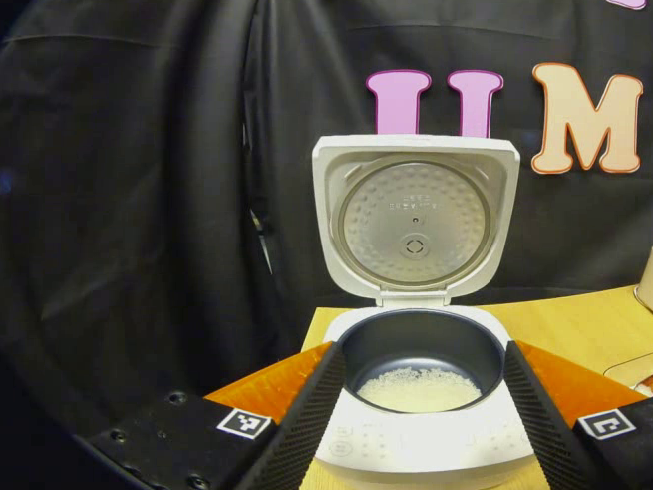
### depth of point (529, 268)
67.4 cm

### Judge whether point (649, 284) lies more than 20 cm away from the camera.
yes

### Check whether the distance from the camera to point (387, 155) exceeds 60 cm.
no

### Checking: how far is point (213, 368) from point (482, 134)?
85.0 cm

### is point (187, 227) closer than 30 cm to the camera
no

### Given point (482, 134) and point (213, 368), return the one farther from the camera.
point (213, 368)

### What's the depth to point (252, 187)?
70.3 cm

